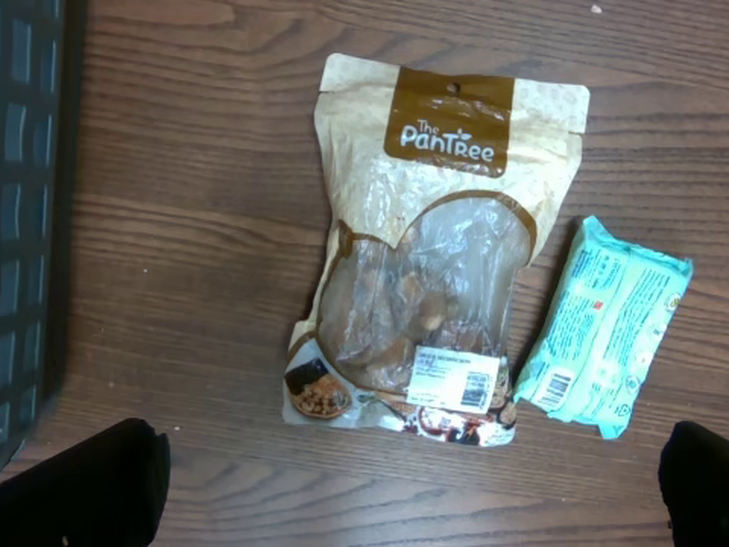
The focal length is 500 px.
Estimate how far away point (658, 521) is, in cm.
34.4
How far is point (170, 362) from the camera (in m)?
0.32
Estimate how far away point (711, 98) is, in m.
0.31
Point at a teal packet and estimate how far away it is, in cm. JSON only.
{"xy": [624, 281], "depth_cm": 29.2}
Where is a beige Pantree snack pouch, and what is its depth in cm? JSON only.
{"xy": [451, 149], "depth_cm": 28.0}
